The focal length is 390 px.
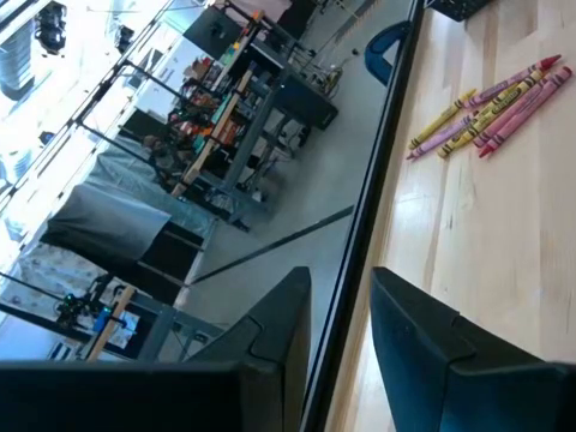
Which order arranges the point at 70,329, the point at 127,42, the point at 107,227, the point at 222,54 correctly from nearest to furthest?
the point at 70,329 < the point at 107,227 < the point at 222,54 < the point at 127,42

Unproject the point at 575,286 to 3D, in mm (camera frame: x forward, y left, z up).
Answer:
(213, -165, -40)

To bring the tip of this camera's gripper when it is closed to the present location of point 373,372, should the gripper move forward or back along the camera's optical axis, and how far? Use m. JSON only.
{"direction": "forward", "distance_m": 0.209}

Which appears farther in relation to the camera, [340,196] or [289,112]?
[289,112]

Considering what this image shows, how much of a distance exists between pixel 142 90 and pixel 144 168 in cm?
79.2

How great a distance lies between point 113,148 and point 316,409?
3440mm

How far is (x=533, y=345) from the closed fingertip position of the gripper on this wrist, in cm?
17.6

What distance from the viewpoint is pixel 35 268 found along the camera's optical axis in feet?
9.16

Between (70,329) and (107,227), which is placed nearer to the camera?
(70,329)

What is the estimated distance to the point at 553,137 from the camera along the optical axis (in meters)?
0.28

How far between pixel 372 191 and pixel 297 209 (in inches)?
112.84

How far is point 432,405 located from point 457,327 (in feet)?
0.05

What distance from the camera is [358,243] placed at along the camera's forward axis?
42.4 cm

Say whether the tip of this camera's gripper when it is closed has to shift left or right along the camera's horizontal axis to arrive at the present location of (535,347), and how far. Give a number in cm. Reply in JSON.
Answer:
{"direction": "right", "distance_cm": 12.8}

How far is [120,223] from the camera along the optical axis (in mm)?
2707

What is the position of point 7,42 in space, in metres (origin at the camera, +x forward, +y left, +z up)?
(3.323, 2.314, 1.435)

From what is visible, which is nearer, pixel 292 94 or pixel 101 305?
pixel 101 305

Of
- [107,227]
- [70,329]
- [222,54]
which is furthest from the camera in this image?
[222,54]

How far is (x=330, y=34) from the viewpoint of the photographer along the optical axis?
4392 mm

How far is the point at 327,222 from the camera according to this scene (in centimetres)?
265.7

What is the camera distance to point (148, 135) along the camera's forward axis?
3.38m

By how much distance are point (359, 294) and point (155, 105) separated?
355.4 cm

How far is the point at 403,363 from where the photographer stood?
2.94 inches

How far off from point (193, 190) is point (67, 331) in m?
1.56

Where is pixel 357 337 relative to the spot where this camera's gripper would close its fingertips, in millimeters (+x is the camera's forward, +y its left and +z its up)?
(249, -48, -93)

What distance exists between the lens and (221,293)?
3.77m

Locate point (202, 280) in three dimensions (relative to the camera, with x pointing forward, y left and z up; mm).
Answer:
(4436, 962, -724)
